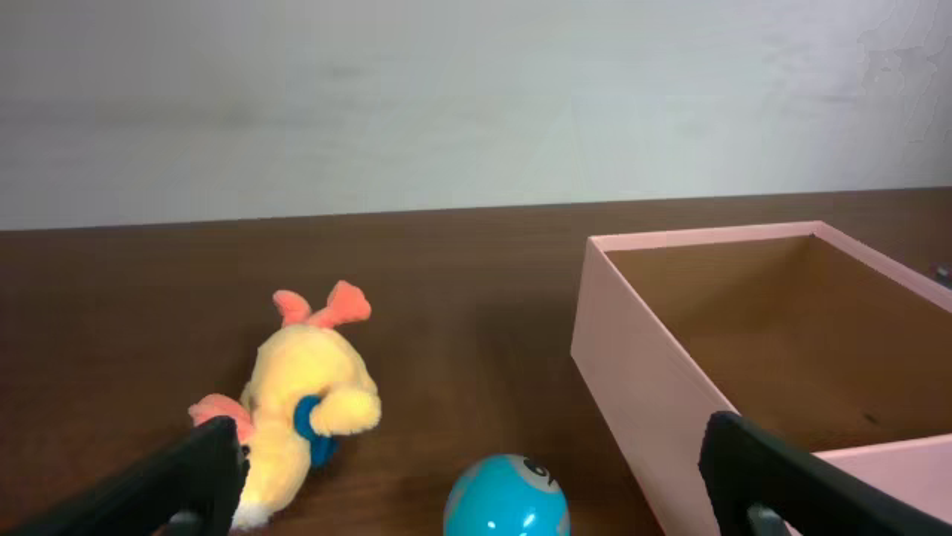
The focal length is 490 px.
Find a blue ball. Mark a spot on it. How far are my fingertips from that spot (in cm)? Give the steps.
Where the fingertips would meet: at (473, 440), depth: about 9.5 cm
Blue ball: at (507, 499), depth: about 20.7 cm
Ahead = object depth - fingertip depth = 20.7 - 9.5 = 11.2 cm
Right of the fingertips: about 1.3 cm
Down from the fingertips: about 6.5 cm
Total distance = sqrt(ahead^2 + right^2 + down^2) = sqrt(11.2^2 + 1.3^2 + 6.5^2) = 13.0 cm
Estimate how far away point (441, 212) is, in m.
0.63
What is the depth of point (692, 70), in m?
0.60
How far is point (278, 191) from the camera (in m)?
0.59
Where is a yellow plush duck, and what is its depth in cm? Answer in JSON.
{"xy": [308, 396], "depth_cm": 26.7}
